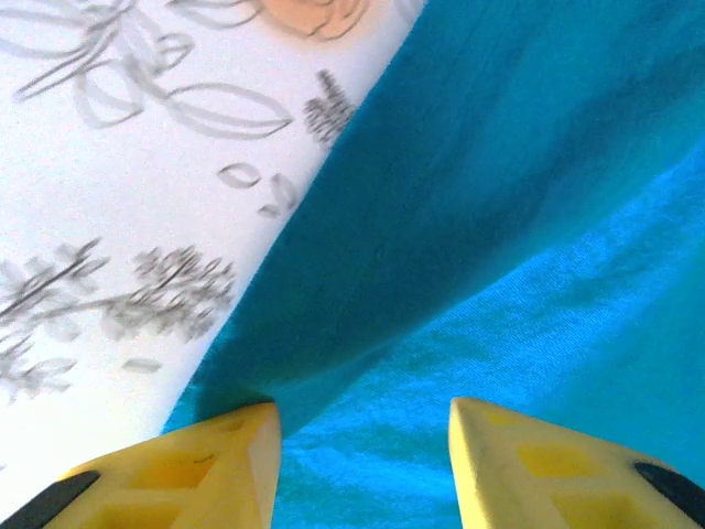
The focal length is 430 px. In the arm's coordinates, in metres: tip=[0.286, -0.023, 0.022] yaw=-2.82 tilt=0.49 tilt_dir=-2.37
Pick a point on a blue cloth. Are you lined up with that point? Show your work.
Blue cloth: at (492, 241)
Spot straight below the gripper: (343, 396)
Offset right in the image ≈ 0.038 m
Offset up in the image ≈ 0.035 m
Image right, in the arm's axes = (cos(yaw), sin(yaw)) = (cos(-2.82), sin(-2.82)) = (-0.949, -0.316)
Image up, in the arm's axes = (-sin(yaw), cos(yaw)) = (0.316, -0.949)
Move = offset right * image right + offset up * image up = 0.038 * (-0.949, -0.316) + 0.035 * (0.316, -0.949) = (-0.025, -0.045) m
New position = tip + move = (0.286, -0.023) + (-0.025, -0.045) = (0.261, -0.068) m
Distance to move = sqrt((-0.025)^2 + (-0.045)^2) = 0.051 m
Lined up (within 0.02 m)? 0.051 >= 0.02, so no
